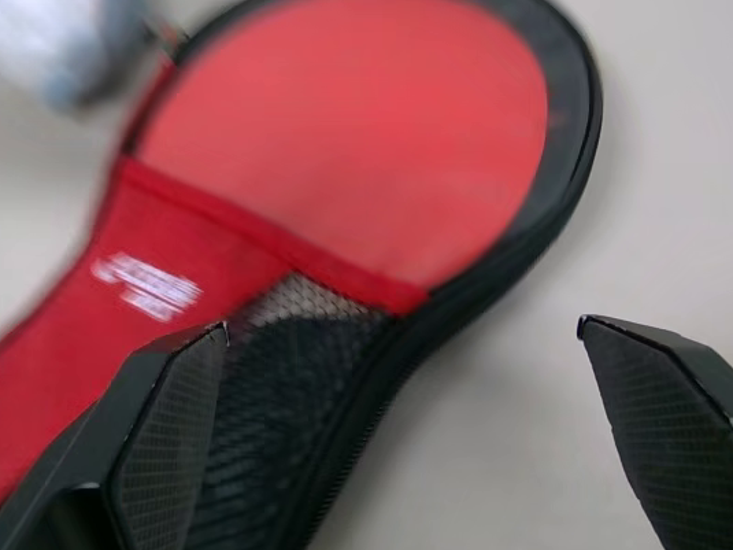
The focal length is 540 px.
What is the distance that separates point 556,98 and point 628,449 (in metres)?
0.11

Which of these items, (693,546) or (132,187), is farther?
(132,187)

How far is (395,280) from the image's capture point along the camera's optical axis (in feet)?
0.48

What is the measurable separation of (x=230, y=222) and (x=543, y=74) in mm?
107

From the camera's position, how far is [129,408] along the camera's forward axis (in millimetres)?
65

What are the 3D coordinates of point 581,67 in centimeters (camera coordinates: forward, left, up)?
(17.0, -6.6, 6.4)

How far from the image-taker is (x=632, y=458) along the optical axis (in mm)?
87

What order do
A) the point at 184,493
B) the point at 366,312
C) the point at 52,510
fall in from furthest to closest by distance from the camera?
1. the point at 366,312
2. the point at 184,493
3. the point at 52,510

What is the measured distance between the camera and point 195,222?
169mm

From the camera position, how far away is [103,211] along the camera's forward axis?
181mm

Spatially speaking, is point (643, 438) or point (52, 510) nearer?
point (52, 510)

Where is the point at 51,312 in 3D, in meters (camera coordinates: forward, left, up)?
(0.168, 0.101, -0.012)

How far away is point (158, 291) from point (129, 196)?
40 mm

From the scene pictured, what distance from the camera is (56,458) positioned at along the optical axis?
0.194ft

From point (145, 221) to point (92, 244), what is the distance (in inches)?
0.82

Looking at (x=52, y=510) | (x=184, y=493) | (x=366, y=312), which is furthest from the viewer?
(x=366, y=312)

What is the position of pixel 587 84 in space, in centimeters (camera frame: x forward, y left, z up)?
(16.7, -6.7, 5.8)

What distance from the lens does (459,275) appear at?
0.15m

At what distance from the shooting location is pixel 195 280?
0.525 feet

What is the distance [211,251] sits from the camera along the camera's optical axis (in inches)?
6.44

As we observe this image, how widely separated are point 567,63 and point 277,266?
110 millimetres

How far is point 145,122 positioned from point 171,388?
6.14 inches
